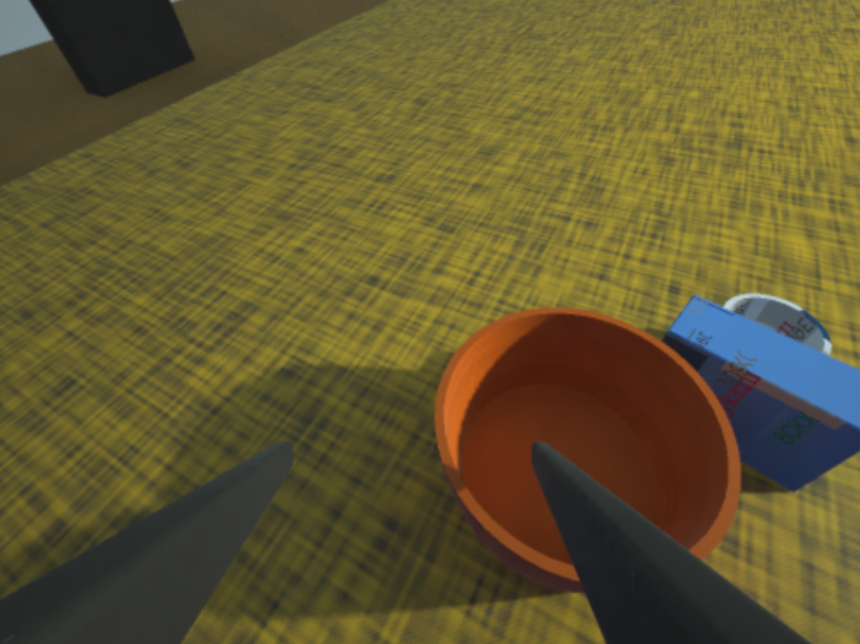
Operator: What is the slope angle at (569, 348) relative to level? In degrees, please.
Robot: 83 degrees
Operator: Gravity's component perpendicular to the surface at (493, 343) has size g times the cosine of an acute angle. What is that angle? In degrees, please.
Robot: 86 degrees
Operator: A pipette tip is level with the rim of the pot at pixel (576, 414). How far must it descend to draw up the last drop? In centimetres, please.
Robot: 5.8 centimeters
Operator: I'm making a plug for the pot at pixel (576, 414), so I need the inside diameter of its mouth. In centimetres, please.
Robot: 11.4 centimeters
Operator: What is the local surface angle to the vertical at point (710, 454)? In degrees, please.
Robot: 4 degrees
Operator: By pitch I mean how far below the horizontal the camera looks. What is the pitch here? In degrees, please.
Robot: 51 degrees
